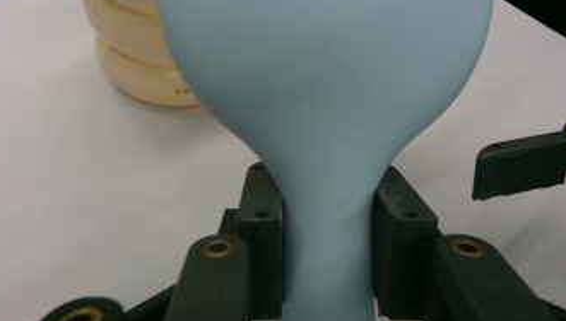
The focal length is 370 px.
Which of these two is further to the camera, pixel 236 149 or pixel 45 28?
pixel 45 28

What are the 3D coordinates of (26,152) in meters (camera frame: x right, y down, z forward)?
(-0.144, -0.004, 0.210)

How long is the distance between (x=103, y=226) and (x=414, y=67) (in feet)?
0.577

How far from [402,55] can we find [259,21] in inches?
1.09

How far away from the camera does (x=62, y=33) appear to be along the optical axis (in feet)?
0.909

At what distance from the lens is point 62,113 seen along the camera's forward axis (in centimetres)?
23.2

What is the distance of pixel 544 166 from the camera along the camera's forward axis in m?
0.154

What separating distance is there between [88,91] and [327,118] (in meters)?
0.224

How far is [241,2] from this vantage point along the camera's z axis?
0.068 m

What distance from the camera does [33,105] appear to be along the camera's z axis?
23.2 centimetres

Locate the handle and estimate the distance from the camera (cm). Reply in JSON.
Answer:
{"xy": [325, 258], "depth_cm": 7.9}

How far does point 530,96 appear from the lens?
0.335 meters

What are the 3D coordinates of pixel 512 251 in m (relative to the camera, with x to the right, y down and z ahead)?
(0.142, 0.057, 0.226)

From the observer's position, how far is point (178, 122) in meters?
0.243

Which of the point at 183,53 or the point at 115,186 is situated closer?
the point at 183,53

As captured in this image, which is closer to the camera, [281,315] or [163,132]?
[281,315]

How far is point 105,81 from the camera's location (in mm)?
255

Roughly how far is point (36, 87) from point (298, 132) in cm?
23.5
